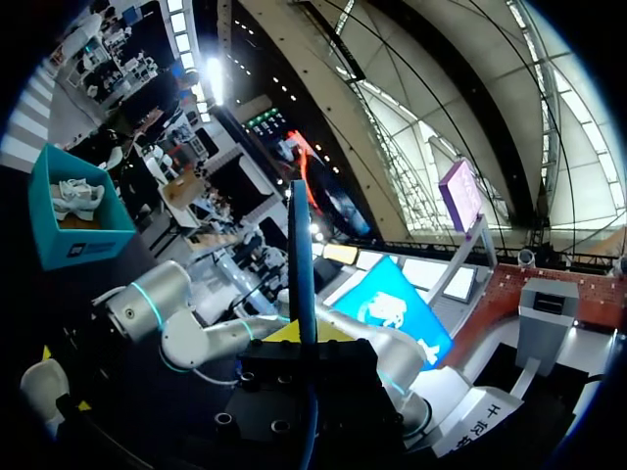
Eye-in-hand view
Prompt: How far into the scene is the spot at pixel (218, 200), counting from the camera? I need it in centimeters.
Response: 476.6

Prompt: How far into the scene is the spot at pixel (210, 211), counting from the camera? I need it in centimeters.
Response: 379.1

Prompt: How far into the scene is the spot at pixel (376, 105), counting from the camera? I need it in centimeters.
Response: 485.4

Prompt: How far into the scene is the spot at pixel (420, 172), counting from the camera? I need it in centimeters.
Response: 510.2

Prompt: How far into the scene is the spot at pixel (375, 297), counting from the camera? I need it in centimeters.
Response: 133.7

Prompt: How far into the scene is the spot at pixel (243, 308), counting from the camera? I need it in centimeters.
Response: 289.2

